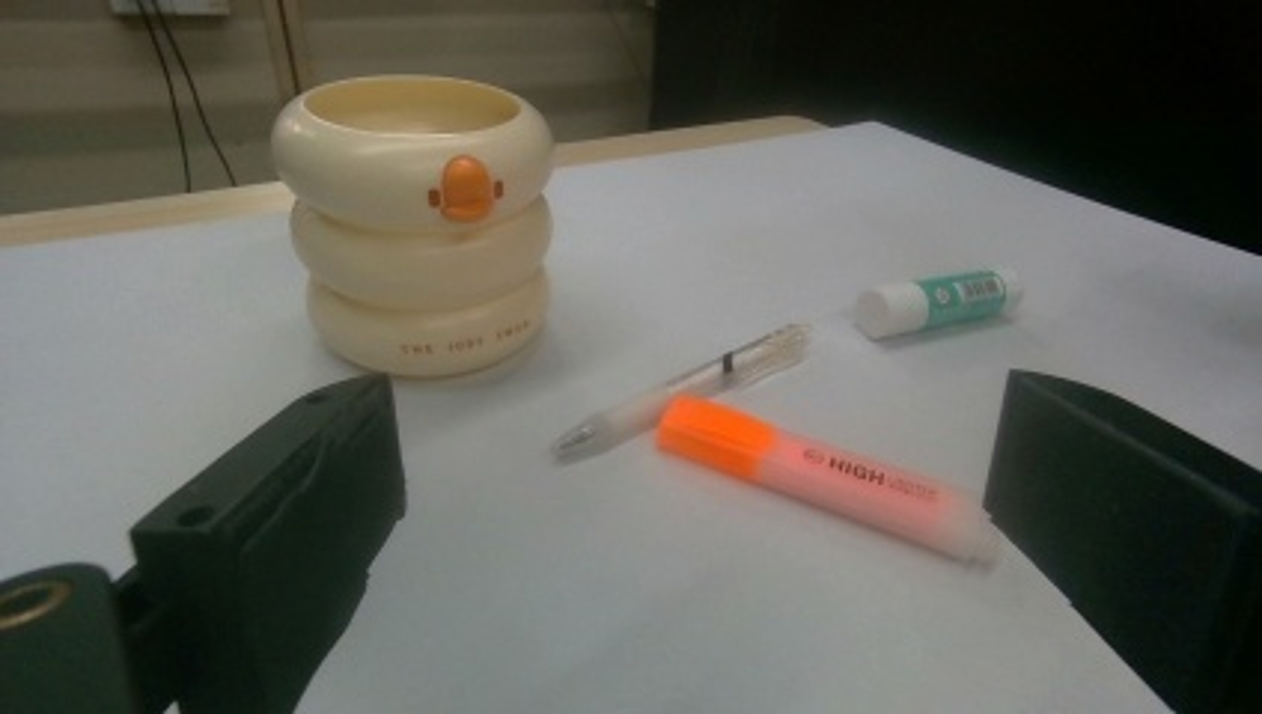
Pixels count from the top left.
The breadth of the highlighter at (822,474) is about 2.3 cm.
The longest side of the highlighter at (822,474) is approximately 12.0 cm.
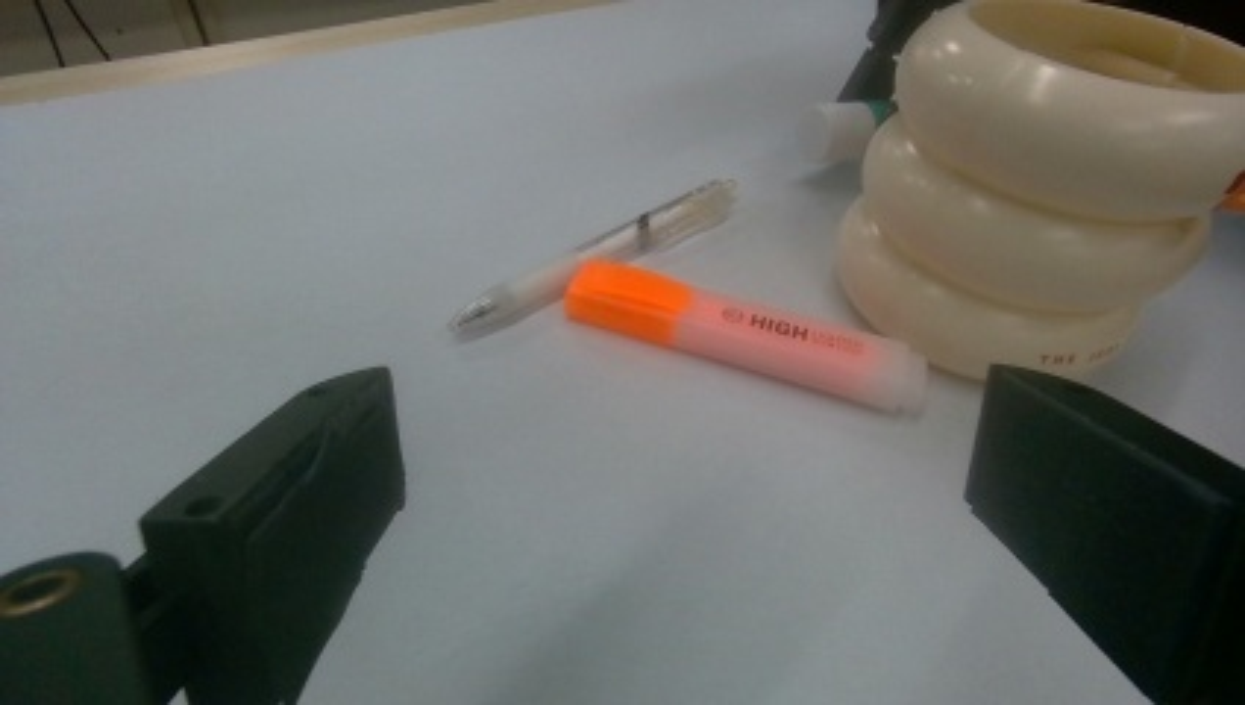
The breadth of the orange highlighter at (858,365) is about 2.1 cm.
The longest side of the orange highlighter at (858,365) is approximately 12.0 cm.
